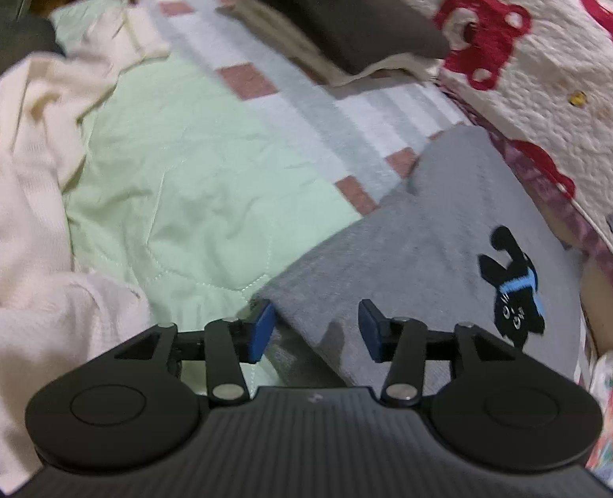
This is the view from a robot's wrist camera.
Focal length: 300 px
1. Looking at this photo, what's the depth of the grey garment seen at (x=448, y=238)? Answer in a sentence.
The range from the camera to the grey garment seen at (x=448, y=238) is 33.0 cm.
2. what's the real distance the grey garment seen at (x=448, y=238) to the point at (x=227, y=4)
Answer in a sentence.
A straight line from the grey garment seen at (x=448, y=238) to the point at (x=227, y=4) would be 54.2 cm long.
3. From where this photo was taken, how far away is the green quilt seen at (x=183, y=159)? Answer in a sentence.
The camera sees the green quilt seen at (x=183, y=159) at a depth of 22.6 cm.
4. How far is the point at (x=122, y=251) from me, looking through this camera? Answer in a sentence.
Looking through the camera, the point at (x=122, y=251) is about 18.3 cm away.
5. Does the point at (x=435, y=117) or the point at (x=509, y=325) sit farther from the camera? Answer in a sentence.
From the camera's viewpoint, the farther of the point at (x=435, y=117) and the point at (x=509, y=325) is the point at (x=435, y=117).
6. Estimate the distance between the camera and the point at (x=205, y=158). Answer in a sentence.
The point at (x=205, y=158) has a depth from the camera of 23.8 cm.
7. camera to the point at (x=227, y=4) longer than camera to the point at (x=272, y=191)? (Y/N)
Y.
